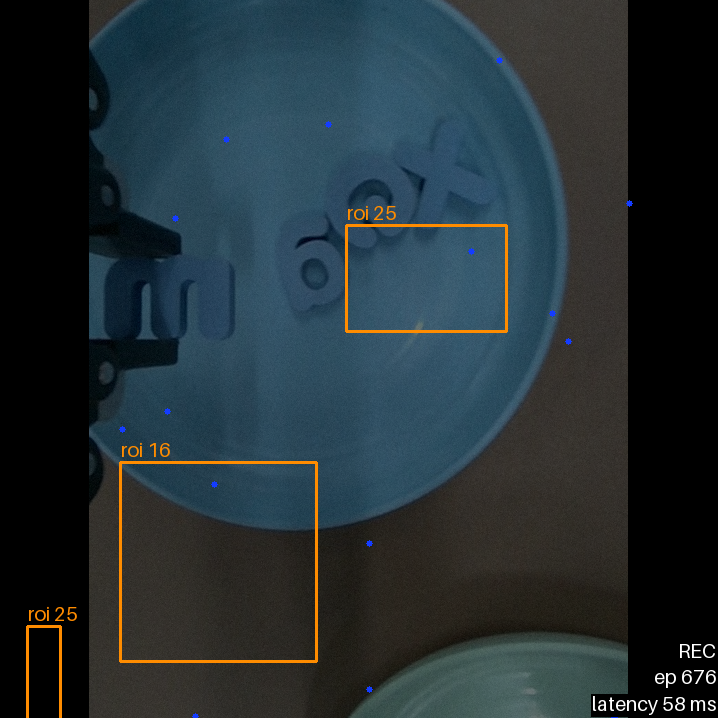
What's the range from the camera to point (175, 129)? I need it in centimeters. Roughly 20 cm.
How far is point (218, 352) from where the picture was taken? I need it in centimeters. Roughly 21 cm.
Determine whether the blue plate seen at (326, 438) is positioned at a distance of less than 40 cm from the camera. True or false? True.
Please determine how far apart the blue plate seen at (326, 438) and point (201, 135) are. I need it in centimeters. Roughly 13 cm.
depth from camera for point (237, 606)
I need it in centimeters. Roughly 24 cm.
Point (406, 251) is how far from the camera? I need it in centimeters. Roughly 19 cm.
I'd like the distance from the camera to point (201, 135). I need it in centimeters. Roughly 20 cm.
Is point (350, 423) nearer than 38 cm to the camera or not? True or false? True.
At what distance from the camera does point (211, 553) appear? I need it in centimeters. Roughly 23 cm.
